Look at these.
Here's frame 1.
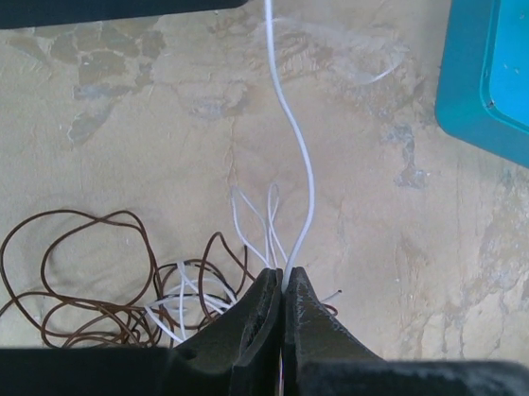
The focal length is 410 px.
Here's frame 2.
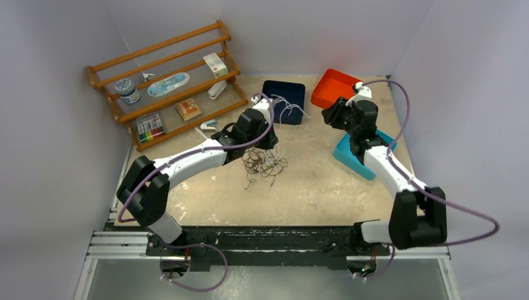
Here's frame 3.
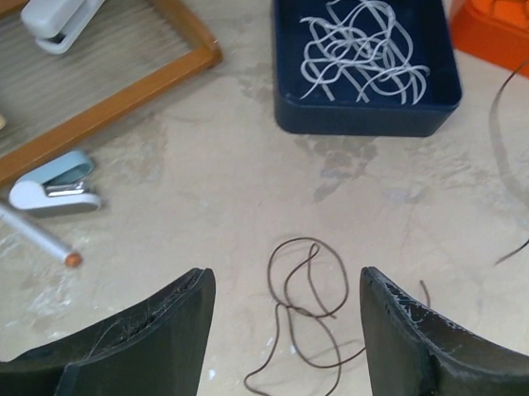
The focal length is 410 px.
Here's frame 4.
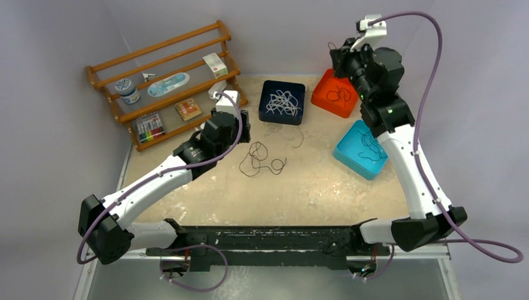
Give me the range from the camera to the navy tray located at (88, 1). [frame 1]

24.9 cm

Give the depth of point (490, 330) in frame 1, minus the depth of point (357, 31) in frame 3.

-11.9 cm

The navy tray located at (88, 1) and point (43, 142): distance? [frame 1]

8.7 cm

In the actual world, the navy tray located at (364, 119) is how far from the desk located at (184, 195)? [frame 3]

18.9 cm

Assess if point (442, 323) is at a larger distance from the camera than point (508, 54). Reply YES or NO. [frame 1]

NO

